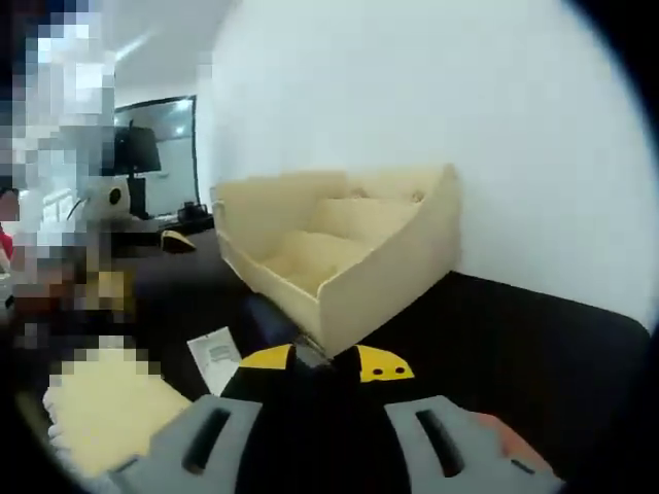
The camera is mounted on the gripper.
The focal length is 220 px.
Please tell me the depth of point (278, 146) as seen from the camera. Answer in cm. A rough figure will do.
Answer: Point (278, 146) sits about 57 centimeters away.
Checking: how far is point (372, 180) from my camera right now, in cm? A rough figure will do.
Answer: 34 centimeters.
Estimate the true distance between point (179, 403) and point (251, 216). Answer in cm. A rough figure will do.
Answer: Roughly 26 centimeters.
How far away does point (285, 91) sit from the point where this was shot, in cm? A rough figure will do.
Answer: It's about 48 centimeters away.
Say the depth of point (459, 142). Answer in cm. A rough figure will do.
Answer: The camera is 22 centimeters from point (459, 142).
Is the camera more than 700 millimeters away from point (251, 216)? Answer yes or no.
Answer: No
